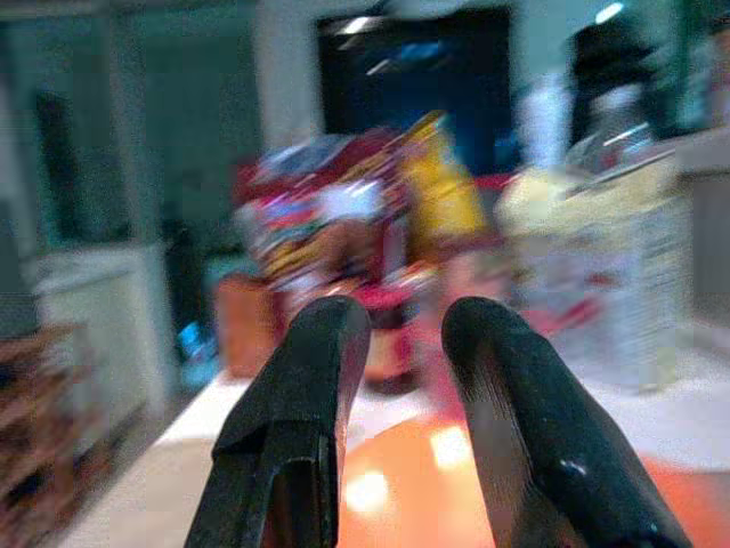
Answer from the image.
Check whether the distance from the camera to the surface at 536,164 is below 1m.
Yes.

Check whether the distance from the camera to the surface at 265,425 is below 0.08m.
Yes.

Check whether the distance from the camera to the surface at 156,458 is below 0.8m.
Yes.

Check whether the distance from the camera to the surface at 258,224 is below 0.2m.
No.

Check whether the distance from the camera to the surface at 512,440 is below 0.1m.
Yes.

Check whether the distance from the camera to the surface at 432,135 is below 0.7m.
Yes.

